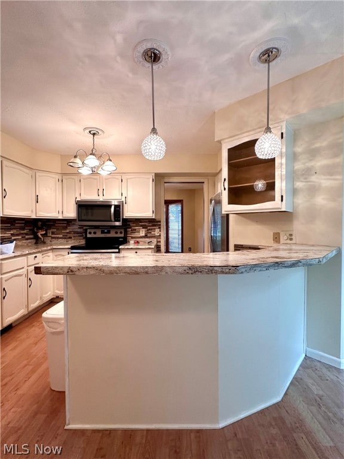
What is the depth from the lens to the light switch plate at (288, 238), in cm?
207.2
